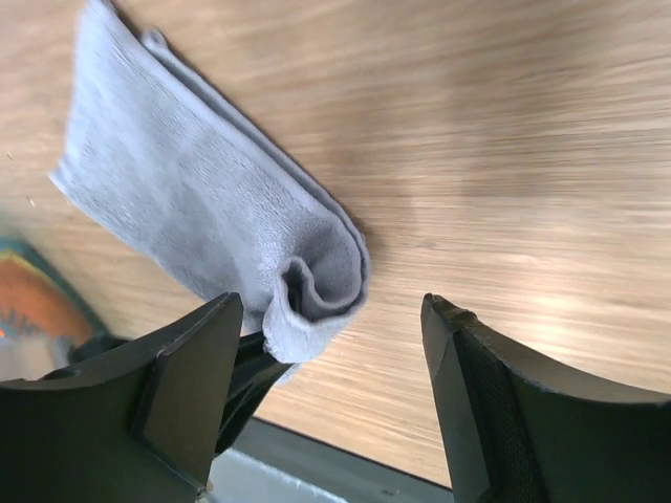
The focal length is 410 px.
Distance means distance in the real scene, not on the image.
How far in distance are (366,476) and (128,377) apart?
0.379 m

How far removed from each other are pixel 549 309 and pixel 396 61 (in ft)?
0.411

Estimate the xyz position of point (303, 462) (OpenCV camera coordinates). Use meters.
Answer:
(-0.037, 0.232, 0.447)

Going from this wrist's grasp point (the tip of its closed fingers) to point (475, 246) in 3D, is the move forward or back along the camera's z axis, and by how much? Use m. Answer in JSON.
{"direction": "forward", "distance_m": 0.032}

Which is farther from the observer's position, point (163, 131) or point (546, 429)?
point (163, 131)

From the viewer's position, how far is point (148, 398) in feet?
0.252

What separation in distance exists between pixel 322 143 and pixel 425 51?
0.061m

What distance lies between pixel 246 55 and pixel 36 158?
24.8 centimetres

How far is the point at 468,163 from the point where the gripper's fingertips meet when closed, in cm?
7.6

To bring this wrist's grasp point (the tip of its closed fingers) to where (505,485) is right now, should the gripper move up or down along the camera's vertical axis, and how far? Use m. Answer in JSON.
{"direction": "down", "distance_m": 0.028}

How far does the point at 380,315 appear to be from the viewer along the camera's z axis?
24.1 cm

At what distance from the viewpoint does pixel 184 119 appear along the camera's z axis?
8.16 inches

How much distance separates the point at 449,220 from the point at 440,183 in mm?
18

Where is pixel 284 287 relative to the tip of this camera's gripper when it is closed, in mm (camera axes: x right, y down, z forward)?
(-24, 1, 60)

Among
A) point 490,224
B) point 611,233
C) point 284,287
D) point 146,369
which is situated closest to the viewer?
point 146,369

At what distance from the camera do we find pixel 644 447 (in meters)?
0.047

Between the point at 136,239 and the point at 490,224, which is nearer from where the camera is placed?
the point at 490,224

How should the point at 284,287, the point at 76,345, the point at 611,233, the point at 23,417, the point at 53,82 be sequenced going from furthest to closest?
1. the point at 76,345
2. the point at 53,82
3. the point at 284,287
4. the point at 611,233
5. the point at 23,417

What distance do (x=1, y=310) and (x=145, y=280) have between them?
7.50 inches

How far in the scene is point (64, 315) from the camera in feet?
1.530

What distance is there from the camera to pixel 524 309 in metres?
0.189

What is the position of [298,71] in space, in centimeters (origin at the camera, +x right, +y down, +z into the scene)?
(-1.6, -7.5, 17.0)

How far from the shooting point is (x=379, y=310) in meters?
0.239

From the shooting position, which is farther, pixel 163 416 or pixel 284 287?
pixel 284 287

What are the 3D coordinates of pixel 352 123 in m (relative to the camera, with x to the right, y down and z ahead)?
(0.007, -0.054, 0.173)

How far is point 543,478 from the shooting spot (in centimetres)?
6.7

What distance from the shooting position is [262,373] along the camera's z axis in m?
0.240
